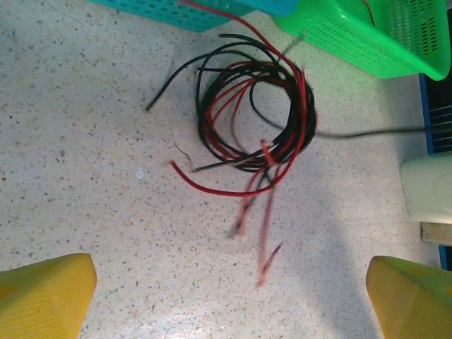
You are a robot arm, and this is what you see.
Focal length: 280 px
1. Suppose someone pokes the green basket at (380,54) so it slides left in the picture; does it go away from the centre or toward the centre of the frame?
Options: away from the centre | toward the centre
toward the centre
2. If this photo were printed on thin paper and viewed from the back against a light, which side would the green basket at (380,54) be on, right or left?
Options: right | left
left
